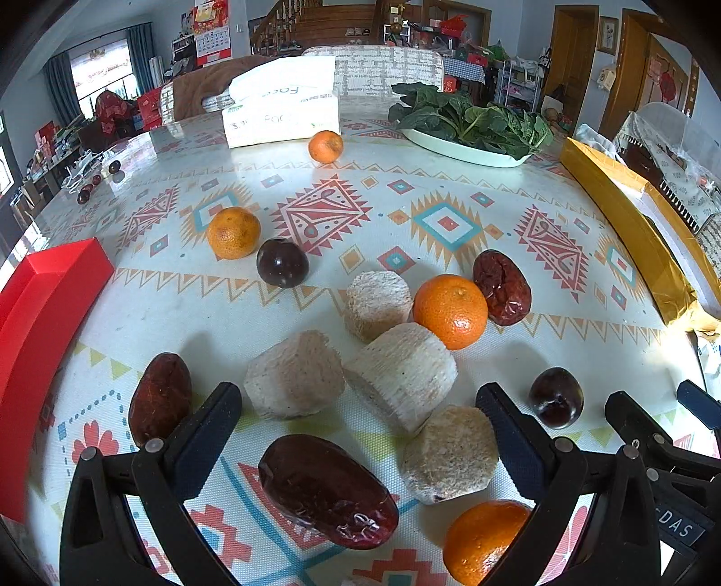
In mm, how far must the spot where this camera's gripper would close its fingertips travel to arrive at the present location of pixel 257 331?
56

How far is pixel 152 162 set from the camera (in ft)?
1.00

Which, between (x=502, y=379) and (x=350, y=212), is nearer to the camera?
(x=502, y=379)

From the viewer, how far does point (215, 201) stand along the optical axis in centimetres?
20.8

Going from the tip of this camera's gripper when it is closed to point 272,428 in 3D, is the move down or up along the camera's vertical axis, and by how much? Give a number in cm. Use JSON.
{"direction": "down", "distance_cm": 1.8}

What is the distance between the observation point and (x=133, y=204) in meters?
0.23

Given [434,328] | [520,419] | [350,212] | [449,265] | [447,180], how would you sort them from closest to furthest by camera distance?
[520,419] < [434,328] < [449,265] < [350,212] < [447,180]

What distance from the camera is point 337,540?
2.43 inches

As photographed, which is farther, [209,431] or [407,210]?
[407,210]

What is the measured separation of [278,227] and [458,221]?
0.422 feet

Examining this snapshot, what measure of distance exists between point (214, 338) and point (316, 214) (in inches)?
4.36

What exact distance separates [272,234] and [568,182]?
1.162ft

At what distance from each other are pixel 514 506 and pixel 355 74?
872 millimetres

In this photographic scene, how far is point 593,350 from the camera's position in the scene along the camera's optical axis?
0.403 ft

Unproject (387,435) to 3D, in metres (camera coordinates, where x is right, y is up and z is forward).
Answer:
(0.011, -0.054, 0.104)

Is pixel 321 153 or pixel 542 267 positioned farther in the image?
pixel 321 153

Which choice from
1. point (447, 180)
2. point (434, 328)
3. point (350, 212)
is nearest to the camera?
point (434, 328)

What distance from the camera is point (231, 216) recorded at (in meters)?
0.14

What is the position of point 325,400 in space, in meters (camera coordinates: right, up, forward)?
(-0.011, -0.032, 0.088)

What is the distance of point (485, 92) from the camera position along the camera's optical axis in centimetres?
255.0

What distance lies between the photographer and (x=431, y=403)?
8.7 cm

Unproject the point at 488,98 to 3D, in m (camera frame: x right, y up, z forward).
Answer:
(1.691, 2.694, 2.612)

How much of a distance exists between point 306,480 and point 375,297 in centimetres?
8.0

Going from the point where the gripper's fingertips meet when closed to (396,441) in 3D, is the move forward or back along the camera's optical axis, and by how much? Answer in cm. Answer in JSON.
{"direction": "back", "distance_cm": 2.8}

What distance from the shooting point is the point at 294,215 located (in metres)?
0.19

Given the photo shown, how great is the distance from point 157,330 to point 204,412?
3.44 inches

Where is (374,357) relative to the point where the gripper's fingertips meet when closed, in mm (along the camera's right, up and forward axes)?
(5, 17, -40)
